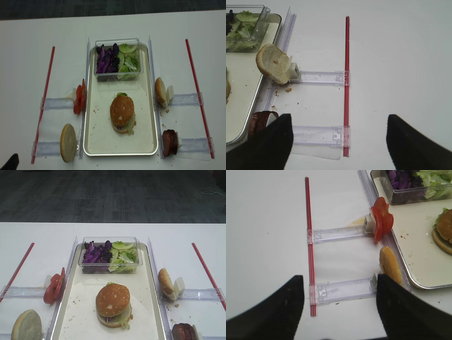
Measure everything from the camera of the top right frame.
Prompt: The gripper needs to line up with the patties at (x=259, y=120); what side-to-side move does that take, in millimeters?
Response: left: 131

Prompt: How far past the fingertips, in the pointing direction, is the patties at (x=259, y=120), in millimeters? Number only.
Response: 144

